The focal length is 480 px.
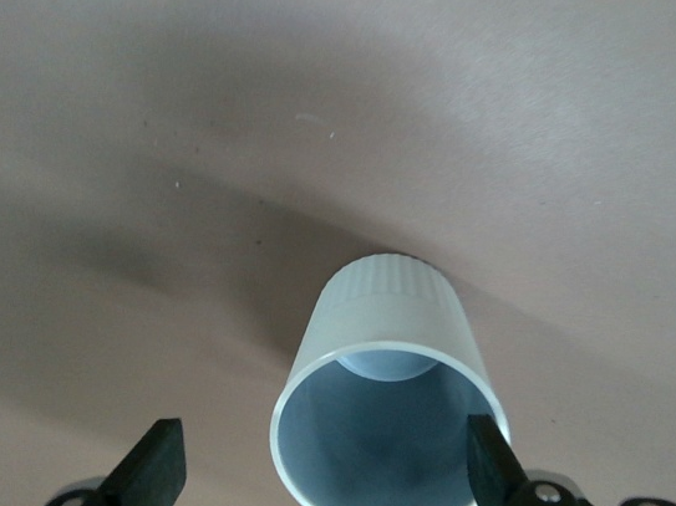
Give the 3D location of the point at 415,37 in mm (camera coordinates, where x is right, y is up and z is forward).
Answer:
(33, 91, 200)

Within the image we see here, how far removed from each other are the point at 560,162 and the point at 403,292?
0.096 metres

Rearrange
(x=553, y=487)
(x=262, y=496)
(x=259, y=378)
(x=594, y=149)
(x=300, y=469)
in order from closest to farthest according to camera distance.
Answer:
(x=553, y=487), (x=300, y=469), (x=594, y=149), (x=259, y=378), (x=262, y=496)

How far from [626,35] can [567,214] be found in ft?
0.257

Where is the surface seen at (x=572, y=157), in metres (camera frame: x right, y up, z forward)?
(0.105, 0.043, 0.210)

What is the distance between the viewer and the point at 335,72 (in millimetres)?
209

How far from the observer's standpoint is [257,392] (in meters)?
0.270

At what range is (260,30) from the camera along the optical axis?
0.206 meters

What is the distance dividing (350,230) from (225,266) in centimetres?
6.6

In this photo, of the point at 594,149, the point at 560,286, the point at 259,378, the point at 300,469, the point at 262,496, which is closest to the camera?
the point at 300,469

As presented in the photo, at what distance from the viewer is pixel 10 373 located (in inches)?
11.14

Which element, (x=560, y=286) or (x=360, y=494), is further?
(x=560, y=286)

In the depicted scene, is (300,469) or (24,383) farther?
(24,383)

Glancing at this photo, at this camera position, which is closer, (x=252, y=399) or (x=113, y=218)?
(x=113, y=218)

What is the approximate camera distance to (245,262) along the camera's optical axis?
0.244 metres

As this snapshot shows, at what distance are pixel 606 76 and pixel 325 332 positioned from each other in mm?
159

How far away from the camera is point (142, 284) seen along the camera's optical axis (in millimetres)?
254

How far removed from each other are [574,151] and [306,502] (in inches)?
7.15

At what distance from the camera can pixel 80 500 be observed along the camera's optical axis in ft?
0.351

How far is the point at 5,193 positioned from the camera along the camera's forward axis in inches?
9.63

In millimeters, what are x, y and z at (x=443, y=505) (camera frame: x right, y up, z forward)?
(38, -90, 169)

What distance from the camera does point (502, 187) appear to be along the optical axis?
218 mm

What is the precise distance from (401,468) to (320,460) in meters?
0.033
